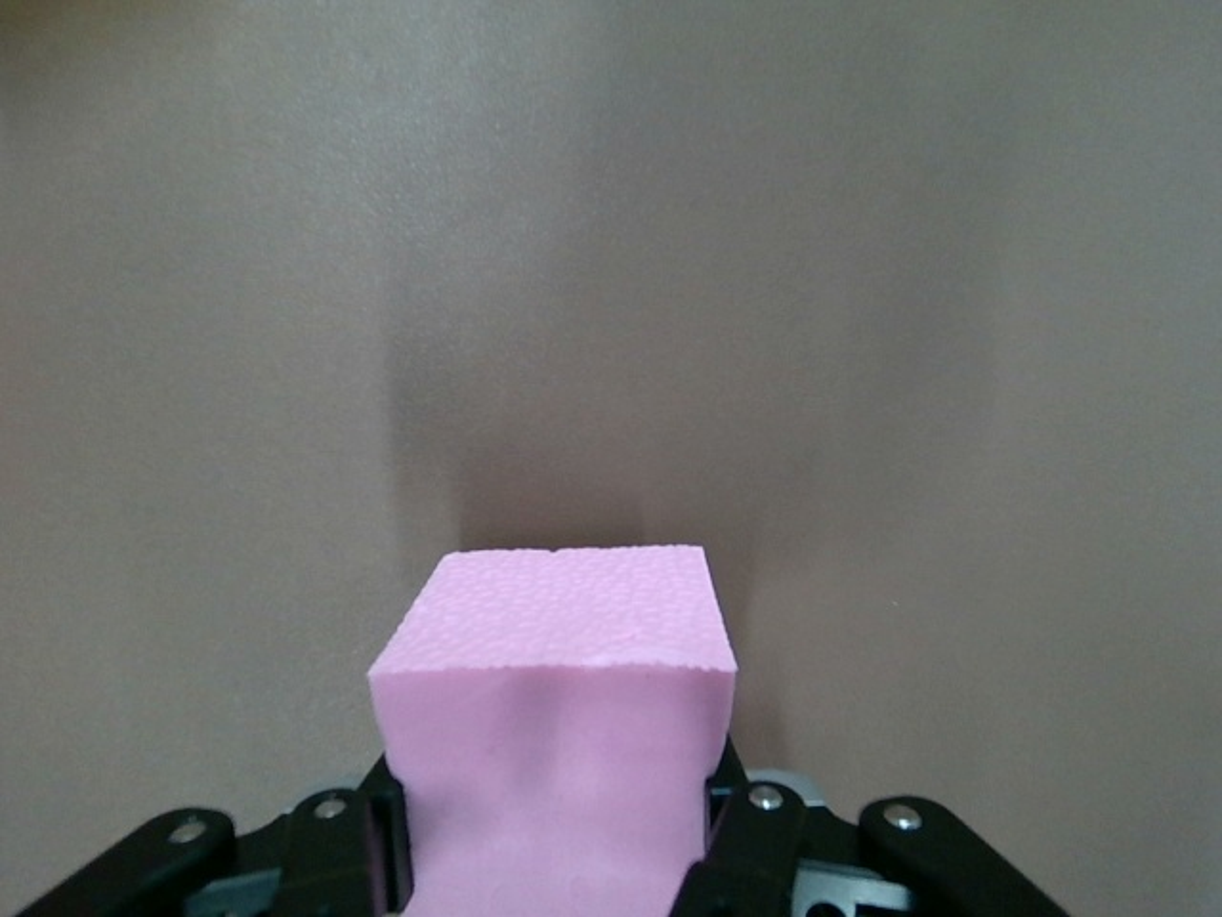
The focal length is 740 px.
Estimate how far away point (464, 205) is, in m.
0.171
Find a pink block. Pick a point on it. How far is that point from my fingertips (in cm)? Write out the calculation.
Where the fingertips would meet: pixel (566, 730), depth ≈ 16.4 cm
Pink block: pixel (554, 686), depth ≈ 11.9 cm
Ahead = object depth - fingertip depth = 11.9 - 16.4 = -4.5 cm
Right of the fingertips ≈ 0.1 cm
Down from the fingertips ≈ -2.3 cm
Distance = √(ahead² + right² + down²) = √((-4.5)² + 0.1² + (-2.3)²) = 5.1 cm
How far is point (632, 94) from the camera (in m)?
0.169
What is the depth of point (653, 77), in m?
0.169
